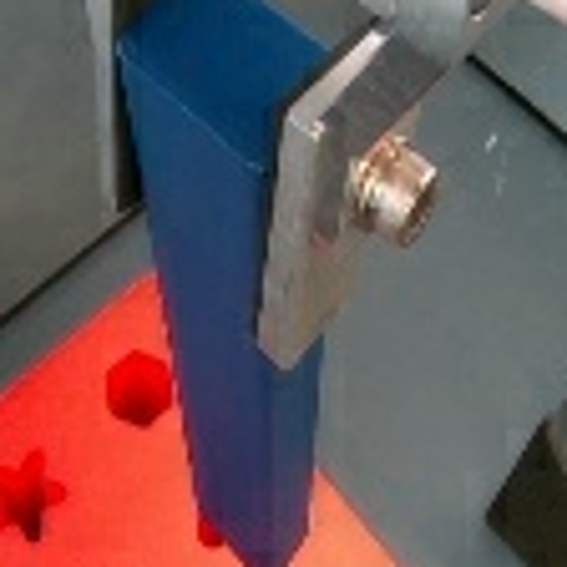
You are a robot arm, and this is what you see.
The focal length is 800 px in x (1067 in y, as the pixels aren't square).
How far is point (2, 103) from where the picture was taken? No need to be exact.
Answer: 45 centimeters.
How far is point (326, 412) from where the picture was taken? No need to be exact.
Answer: 46 centimeters.
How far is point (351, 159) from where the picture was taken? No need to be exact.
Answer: 12 centimeters.
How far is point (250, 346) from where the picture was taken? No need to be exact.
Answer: 16 centimeters.
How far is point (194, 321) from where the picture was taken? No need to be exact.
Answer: 17 centimeters.
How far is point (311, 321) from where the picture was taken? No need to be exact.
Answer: 14 centimeters.
